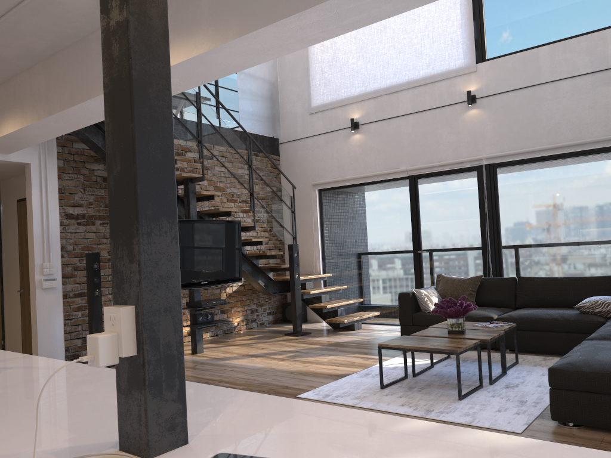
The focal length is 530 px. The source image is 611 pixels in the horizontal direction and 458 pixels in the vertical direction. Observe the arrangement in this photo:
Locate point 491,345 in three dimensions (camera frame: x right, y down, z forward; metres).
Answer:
(1.85, 1.08, 5.26)

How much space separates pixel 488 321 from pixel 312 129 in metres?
4.19

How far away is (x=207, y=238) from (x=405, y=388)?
294 cm

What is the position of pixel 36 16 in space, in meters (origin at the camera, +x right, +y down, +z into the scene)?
(-1.70, -1.39, 3.34)

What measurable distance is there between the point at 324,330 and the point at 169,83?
6422mm

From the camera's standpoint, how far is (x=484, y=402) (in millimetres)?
3585

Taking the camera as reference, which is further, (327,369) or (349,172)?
(349,172)

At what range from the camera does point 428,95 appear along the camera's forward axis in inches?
274

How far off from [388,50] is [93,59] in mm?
4709

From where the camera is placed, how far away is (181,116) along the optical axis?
581cm

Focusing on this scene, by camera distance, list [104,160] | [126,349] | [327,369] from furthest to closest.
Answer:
[104,160] → [327,369] → [126,349]

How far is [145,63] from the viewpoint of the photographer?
41.9 inches

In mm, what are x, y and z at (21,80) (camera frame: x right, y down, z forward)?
(-2298, -1272, 4286)

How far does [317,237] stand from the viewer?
8.11 meters

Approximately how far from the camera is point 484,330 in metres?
4.45

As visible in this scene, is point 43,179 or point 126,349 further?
point 43,179

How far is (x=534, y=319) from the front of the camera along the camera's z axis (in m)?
5.01

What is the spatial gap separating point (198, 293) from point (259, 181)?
164 cm

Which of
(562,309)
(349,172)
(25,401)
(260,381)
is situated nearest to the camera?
(25,401)

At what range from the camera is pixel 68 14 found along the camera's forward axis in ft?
10.9

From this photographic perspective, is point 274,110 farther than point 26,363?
Yes

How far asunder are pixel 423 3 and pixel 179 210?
444cm

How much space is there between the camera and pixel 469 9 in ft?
21.6
